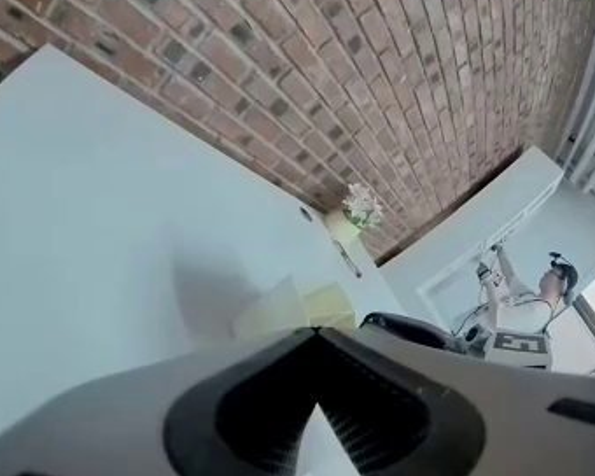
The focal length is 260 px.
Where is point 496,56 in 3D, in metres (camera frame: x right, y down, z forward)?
(0.685, -0.609, 0.631)

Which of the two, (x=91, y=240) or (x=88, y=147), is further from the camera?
(x=88, y=147)

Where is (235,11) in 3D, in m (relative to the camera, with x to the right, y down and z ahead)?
(-0.121, -0.399, 0.366)

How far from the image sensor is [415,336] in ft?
0.96

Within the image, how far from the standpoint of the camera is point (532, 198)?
1164 millimetres

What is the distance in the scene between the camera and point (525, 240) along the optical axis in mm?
2017

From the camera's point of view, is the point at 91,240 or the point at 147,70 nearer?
the point at 91,240

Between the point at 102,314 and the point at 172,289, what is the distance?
84mm

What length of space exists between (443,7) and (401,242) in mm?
1353

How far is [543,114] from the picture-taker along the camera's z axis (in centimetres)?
107.8

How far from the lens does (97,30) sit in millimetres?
304

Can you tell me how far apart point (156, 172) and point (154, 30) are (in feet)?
0.85

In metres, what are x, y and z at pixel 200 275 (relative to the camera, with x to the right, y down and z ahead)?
(-0.121, 0.048, 0.325)

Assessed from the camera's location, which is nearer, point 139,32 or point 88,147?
point 88,147

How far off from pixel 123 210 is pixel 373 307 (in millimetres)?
678

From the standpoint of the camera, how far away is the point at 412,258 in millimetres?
1517

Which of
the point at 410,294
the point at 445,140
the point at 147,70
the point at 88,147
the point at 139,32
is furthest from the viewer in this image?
the point at 410,294

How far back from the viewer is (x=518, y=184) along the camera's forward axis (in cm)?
122.0

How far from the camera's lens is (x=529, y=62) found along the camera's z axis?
0.69 metres

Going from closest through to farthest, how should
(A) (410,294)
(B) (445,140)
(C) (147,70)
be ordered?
1. (C) (147,70)
2. (B) (445,140)
3. (A) (410,294)

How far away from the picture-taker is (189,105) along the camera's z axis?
48.8 centimetres

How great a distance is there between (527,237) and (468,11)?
2403 mm

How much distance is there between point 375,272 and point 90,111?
0.99 m
